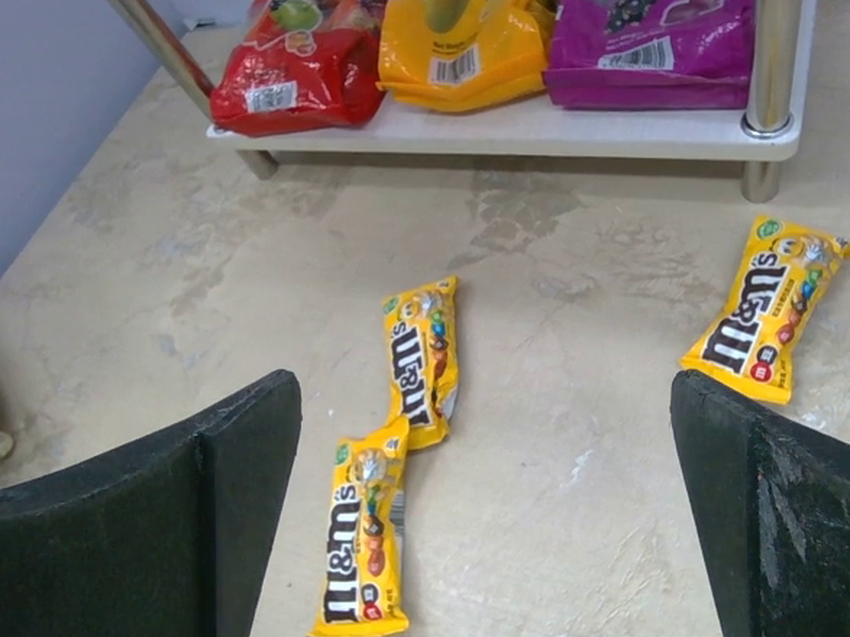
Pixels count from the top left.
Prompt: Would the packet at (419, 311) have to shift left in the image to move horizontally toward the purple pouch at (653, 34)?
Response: no

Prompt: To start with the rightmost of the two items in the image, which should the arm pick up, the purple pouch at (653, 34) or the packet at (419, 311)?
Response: the purple pouch

